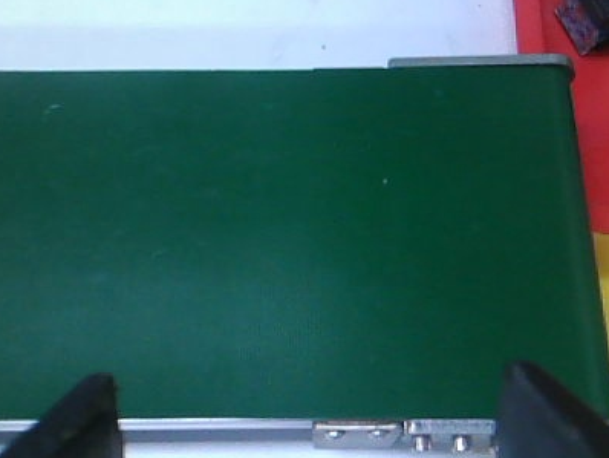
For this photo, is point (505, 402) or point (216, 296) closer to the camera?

point (505, 402)

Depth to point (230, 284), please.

roughly 28.9 centimeters

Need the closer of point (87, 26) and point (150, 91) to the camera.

point (150, 91)

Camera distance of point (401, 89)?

roughly 31.7 centimeters

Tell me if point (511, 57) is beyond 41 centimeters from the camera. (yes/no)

no

